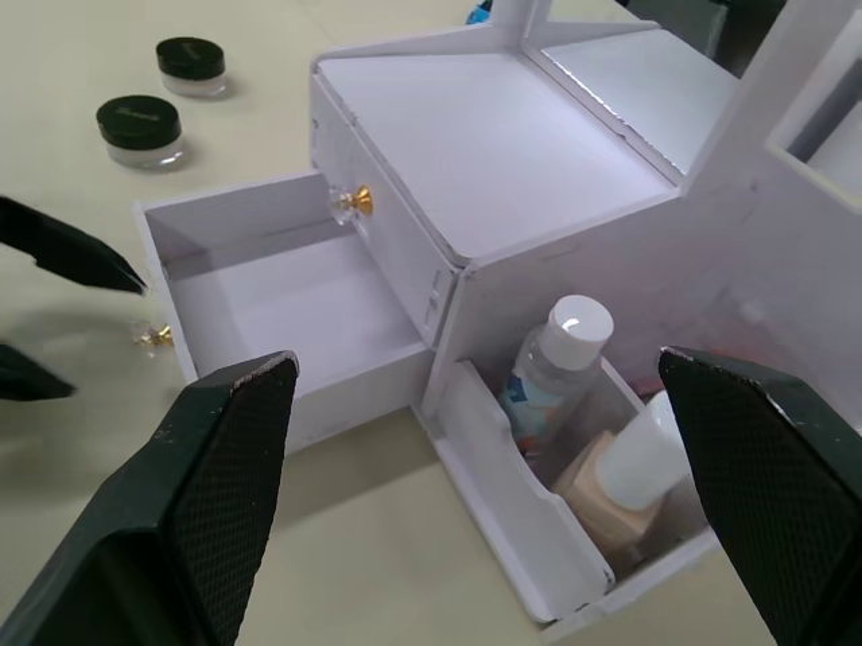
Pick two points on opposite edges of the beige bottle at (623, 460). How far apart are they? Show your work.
Physical size ≈ 3.3 cm
Endpoints: (603, 434), (660, 507)
Size in the image = √((660 − 603)² + (507 − 434)²) = 93 px
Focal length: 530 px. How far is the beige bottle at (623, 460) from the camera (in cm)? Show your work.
Depth = focal length × physical size / size in the image = 530 × 3.3 / 93 = 18.8 cm
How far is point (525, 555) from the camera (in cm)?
22.4
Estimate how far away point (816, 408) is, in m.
0.07
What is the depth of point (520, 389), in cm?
21.8
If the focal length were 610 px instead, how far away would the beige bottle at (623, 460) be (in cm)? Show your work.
Depth = focal length × physical size / size in the image = 610 × 3.3 / 93 = 21.6 cm
